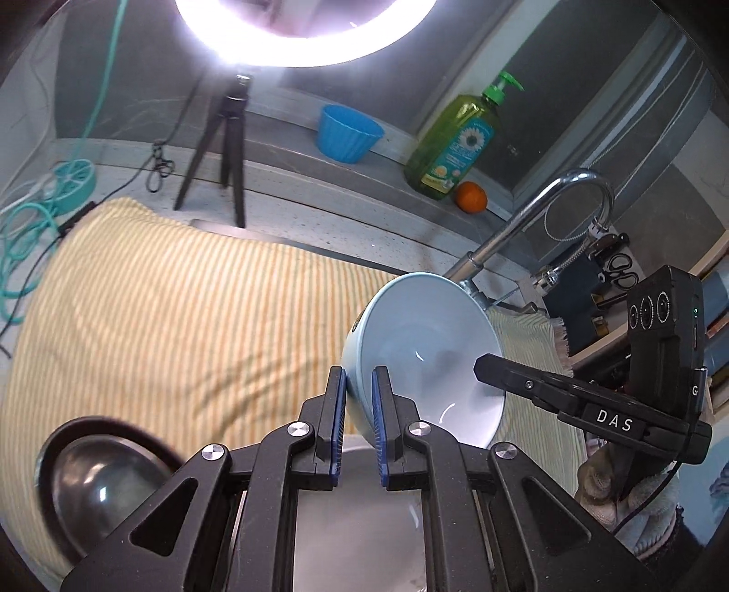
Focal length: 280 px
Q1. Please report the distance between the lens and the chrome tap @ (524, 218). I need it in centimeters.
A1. 31.9cm

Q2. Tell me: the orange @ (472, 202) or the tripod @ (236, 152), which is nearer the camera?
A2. the tripod

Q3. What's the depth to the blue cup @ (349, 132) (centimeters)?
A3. 36.0cm

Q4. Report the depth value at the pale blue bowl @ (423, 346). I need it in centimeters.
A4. 16.7cm

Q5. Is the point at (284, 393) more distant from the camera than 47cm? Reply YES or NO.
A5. NO

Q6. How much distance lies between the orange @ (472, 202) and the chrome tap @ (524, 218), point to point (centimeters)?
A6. 20.6cm

